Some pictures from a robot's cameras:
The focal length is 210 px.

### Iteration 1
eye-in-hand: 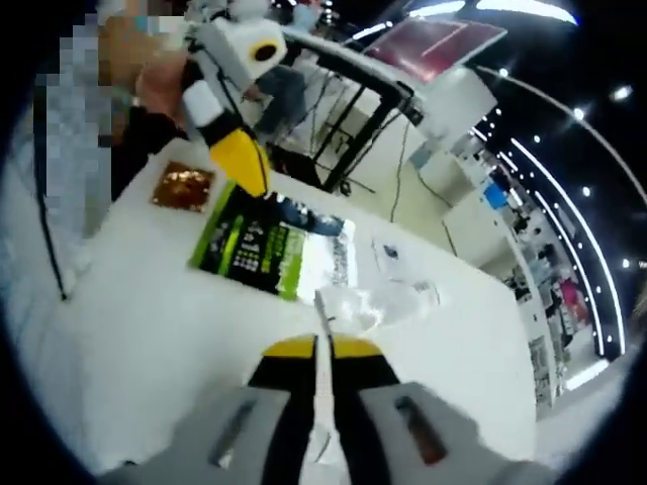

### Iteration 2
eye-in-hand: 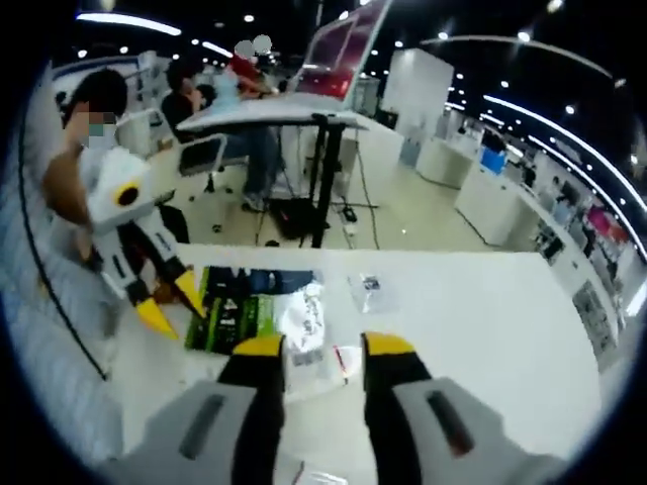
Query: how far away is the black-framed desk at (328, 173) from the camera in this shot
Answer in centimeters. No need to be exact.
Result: Roughly 56 centimeters
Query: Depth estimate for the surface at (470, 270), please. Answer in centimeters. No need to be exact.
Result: Roughly 35 centimeters
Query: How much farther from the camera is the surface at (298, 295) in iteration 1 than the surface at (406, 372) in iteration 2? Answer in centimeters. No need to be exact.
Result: 12 centimeters
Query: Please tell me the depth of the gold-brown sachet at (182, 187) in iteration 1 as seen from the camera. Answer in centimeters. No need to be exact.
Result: Roughly 18 centimeters
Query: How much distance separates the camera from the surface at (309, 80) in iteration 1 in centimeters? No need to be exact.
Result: Roughly 115 centimeters
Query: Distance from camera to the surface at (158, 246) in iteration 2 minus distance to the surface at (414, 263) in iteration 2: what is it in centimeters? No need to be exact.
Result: Roughly -17 centimeters
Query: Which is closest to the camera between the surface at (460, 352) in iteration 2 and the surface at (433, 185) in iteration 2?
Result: The surface at (460, 352) in iteration 2
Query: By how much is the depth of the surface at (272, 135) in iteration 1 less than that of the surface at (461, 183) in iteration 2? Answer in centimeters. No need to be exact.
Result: 170 centimeters
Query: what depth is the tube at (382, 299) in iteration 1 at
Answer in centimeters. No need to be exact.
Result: Roughly 23 centimeters
